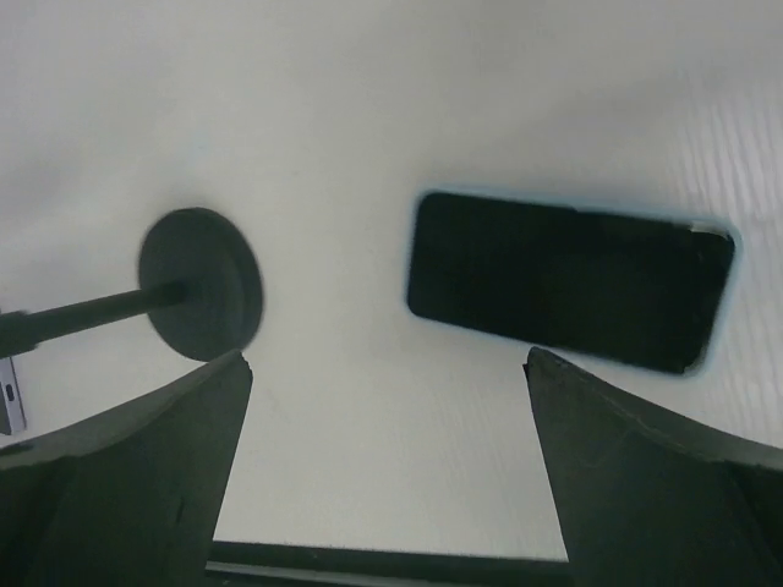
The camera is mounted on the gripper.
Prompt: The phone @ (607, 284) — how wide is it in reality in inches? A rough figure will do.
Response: 3 inches

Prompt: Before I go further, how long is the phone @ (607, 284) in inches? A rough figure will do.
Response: 6 inches

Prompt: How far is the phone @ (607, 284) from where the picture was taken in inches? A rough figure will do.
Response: 9 inches

